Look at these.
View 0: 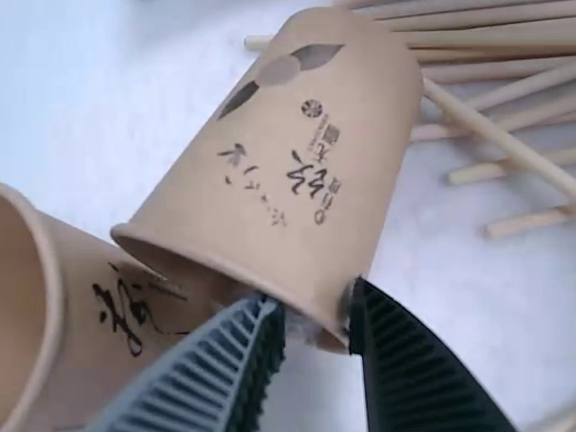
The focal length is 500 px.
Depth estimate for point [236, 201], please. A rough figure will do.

12 cm

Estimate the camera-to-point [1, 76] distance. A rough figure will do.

24 cm

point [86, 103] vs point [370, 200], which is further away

point [86, 103]

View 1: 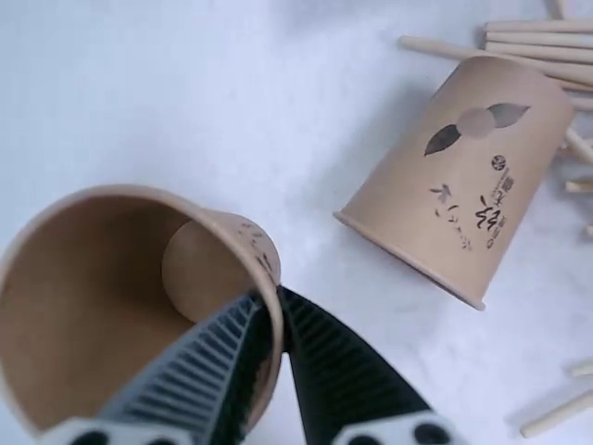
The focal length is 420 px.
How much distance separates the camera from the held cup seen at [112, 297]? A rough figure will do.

17 cm

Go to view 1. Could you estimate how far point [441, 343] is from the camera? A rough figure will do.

21 cm

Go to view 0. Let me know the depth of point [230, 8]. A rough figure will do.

20 cm

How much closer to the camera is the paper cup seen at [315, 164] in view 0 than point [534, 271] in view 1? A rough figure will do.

7 cm

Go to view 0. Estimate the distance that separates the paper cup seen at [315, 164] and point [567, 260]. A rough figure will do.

8 cm

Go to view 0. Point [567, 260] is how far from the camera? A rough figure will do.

14 cm

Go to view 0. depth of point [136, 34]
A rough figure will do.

22 cm

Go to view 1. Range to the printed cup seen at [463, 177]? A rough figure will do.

15 cm

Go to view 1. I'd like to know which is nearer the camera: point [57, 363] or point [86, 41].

point [57, 363]

